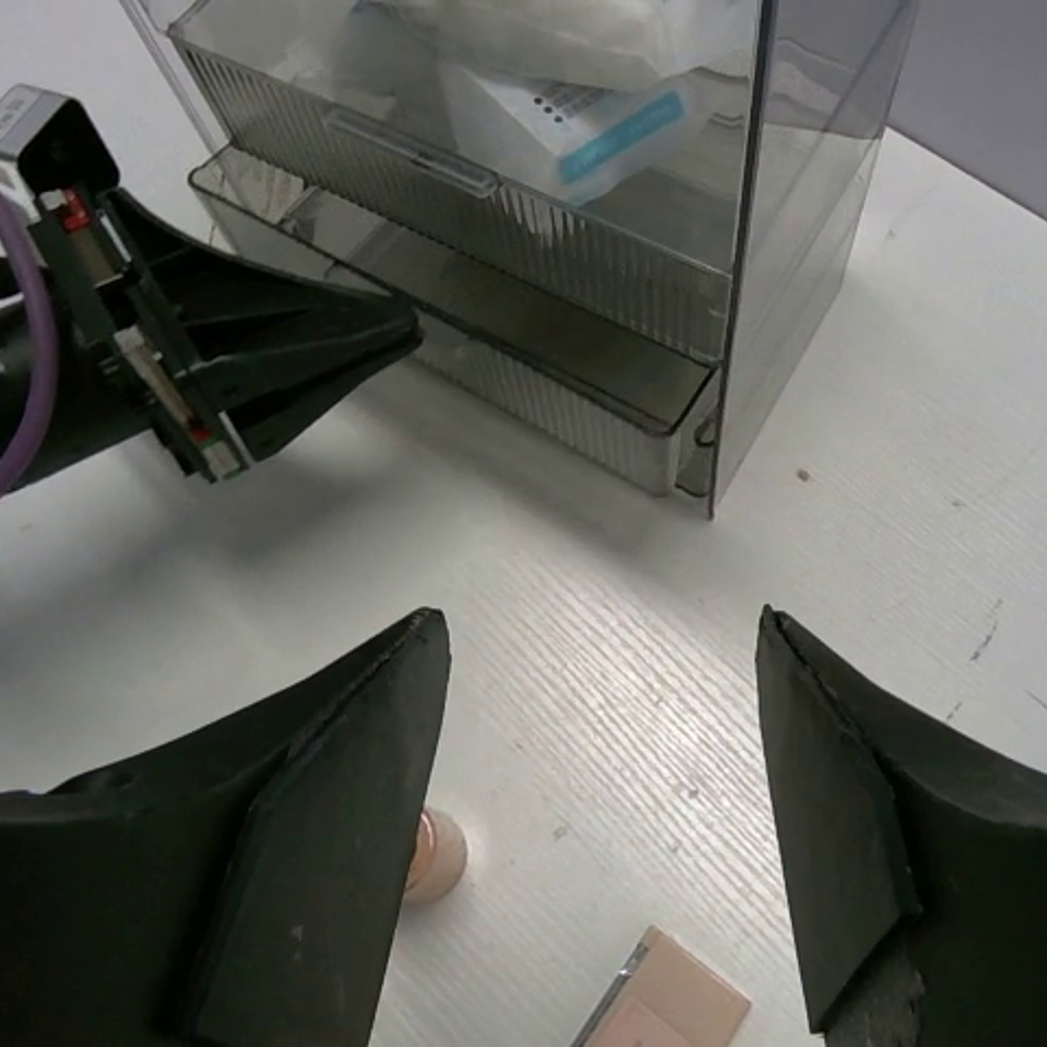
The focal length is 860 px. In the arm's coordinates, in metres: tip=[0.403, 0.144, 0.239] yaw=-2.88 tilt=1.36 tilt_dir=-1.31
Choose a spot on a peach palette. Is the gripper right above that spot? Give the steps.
Peach palette: at (670, 1011)
Spot straight below the gripper: (627, 826)
Error right in the image ≈ 0.017 m
Error up in the image ≈ -0.066 m
Image right, in the arm's axes = (cos(yaw), sin(yaw)) = (cos(-2.88), sin(-2.88)) = (-0.966, -0.259)
Image up, in the arm's axes = (-sin(yaw), cos(yaw)) = (0.259, -0.966)
Move = error right * image right + error up * image up = 0.017 * (-0.966, -0.259) + (-0.066) * (0.259, -0.966) = (-0.034, 0.059) m
Goal = tip + move = (0.403, 0.144) + (-0.034, 0.059) = (0.369, 0.203) m
Distance to move = sqrt((-0.034)^2 + 0.059^2) = 0.068 m
Lined up (within 0.02 m)? 0.068 >= 0.02, so no
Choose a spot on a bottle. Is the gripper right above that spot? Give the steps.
Bottle: at (435, 858)
Spot straight below the gripper: (627, 826)
Error right in the image ≈ -0.067 m
Error up in the image ≈ -0.017 m
Image right, in the arm's axes = (cos(yaw), sin(yaw)) = (cos(-2.88), sin(-2.88)) = (-0.966, -0.259)
Image up, in the arm's axes = (-sin(yaw), cos(yaw)) = (0.259, -0.966)
Move = error right * image right + error up * image up = -0.067 * (-0.966, -0.259) + (-0.017) * (0.259, -0.966) = (0.060, 0.034) m
Goal = tip + move = (0.403, 0.144) + (0.060, 0.034) = (0.463, 0.178) m
Distance to move = sqrt(0.060^2 + 0.034^2) = 0.069 m
Lined up (within 0.02 m)? 0.069 >= 0.02, so no
